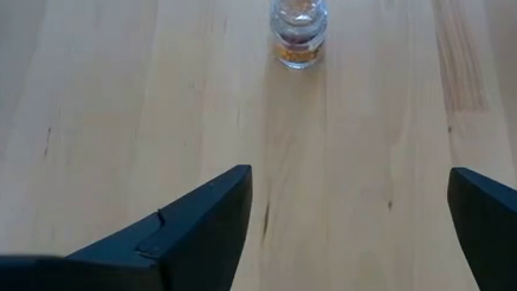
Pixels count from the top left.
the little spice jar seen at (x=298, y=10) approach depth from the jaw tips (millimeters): 174
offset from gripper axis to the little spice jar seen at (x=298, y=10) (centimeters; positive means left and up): [2.1, 3.4]
